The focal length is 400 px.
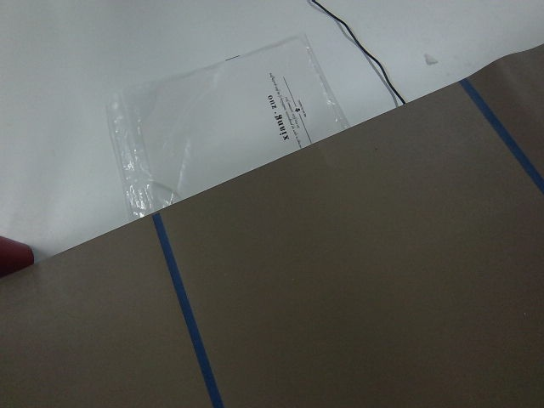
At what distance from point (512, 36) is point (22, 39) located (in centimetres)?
81.1

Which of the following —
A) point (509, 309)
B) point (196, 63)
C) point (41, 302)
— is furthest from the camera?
point (196, 63)

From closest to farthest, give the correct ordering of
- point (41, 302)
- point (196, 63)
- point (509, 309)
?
point (509, 309), point (41, 302), point (196, 63)

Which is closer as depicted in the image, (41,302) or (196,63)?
(41,302)

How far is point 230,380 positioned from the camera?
1.279 ft

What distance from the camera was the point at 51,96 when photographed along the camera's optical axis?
0.643 meters

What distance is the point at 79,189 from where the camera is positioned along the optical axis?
0.575 metres

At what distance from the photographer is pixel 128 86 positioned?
631 mm

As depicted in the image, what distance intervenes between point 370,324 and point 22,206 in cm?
51.0

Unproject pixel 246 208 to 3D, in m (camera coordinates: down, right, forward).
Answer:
(0.003, -0.029, 0.449)

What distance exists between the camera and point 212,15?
66.1 cm

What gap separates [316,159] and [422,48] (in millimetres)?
290

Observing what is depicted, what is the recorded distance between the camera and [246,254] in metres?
0.430

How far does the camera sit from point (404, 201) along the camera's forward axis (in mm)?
430

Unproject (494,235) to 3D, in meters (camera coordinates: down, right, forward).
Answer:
(0.030, 0.229, 0.408)

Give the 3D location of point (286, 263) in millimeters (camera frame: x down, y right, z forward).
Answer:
(62, 15, 422)

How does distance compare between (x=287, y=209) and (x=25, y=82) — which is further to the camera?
(x=25, y=82)

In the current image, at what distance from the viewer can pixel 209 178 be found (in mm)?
557

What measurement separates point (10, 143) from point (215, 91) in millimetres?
333

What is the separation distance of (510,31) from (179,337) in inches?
24.93

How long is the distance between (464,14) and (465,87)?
23.0cm

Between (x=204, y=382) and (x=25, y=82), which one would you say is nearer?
(x=204, y=382)

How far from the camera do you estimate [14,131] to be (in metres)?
0.627
